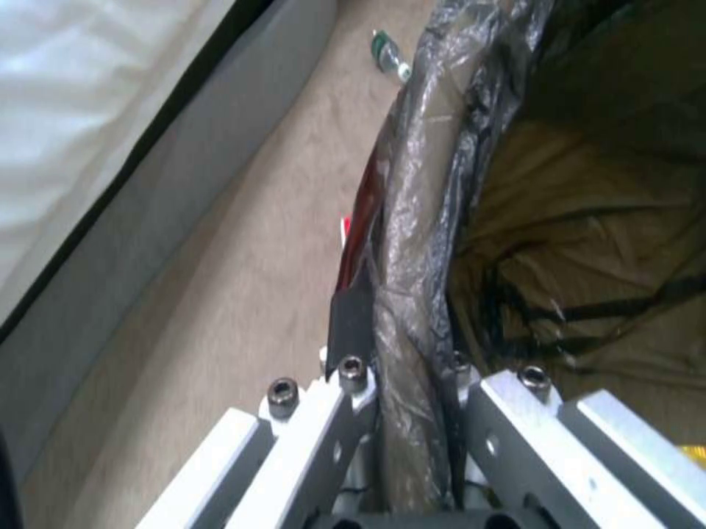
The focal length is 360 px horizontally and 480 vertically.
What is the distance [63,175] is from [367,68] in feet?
2.574

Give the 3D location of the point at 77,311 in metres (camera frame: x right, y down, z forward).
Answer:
(-0.437, 0.054, 0.566)

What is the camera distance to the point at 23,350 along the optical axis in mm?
496

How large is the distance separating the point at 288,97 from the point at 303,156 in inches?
7.42

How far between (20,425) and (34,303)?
0.135 meters

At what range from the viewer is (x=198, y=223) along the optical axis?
777 mm

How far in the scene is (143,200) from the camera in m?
0.641

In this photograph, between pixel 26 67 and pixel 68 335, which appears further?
pixel 68 335

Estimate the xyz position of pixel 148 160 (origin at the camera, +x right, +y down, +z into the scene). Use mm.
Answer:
(-361, -142, 631)

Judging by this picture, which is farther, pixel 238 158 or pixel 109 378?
pixel 238 158

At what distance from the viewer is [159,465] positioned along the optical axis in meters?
0.519

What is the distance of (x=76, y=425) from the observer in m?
0.561

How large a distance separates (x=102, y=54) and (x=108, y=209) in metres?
0.220

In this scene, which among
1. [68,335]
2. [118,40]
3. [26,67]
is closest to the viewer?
[26,67]

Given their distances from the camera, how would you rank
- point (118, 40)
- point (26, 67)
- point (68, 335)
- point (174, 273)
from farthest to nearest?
1. point (174, 273)
2. point (68, 335)
3. point (118, 40)
4. point (26, 67)

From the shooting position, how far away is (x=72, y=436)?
1.815ft

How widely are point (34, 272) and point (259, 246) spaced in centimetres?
34.7

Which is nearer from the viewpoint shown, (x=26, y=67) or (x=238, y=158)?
(x=26, y=67)

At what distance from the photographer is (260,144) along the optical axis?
898 millimetres

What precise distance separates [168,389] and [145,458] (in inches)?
3.23

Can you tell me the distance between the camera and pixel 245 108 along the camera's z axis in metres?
0.826

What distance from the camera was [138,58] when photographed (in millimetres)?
488

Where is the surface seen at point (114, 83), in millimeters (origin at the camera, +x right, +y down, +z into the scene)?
(-301, -175, 451)
